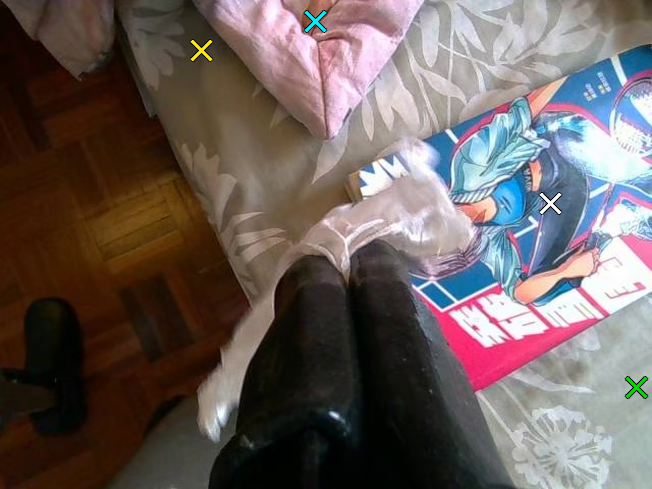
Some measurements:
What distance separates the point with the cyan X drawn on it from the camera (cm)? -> 24.1
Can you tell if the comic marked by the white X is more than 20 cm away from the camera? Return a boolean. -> True
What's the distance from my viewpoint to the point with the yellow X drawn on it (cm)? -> 26.1
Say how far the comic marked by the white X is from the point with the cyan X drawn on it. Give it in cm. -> 18.4
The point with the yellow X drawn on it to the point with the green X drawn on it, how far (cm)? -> 36.1
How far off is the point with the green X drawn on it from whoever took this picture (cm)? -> 27.2
